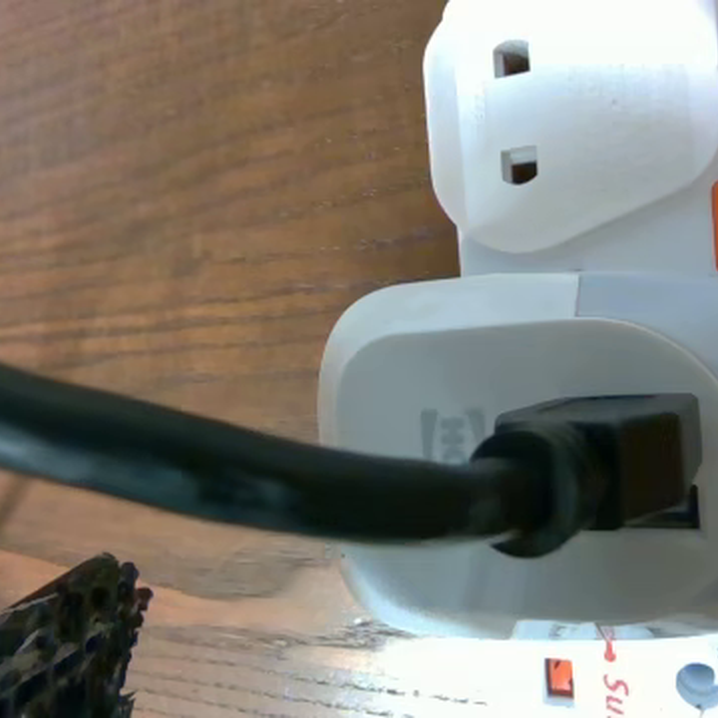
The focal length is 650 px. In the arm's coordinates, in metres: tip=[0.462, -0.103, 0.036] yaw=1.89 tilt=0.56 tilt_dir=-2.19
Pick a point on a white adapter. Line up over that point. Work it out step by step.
White adapter: at (647, 122)
Spot straight below the gripper: (429, 593)
Gap right in the image ≈ 0.030 m
Gap up in the image ≈ 0.071 m
Image right, in the arm's axes = (cos(yaw), sin(yaw)) = (cos(1.89), sin(1.89)) = (-0.314, 0.949)
Image up, in the arm's axes = (-sin(yaw), cos(yaw)) = (-0.949, -0.314)
Move = gap right · image right + gap up · image up = 0.030 · (-0.314, 0.949) + 0.071 · (-0.949, -0.314) = (-0.077, 0.006) m
Target = tip + move = (0.462, -0.103) + (-0.077, 0.006) = (0.385, -0.097) m
Distance to move = √((-0.077)² + 0.006²) = 0.077 m
Lined up before moving (within 0.02 m)? 0.077 ≥ 0.02, so no
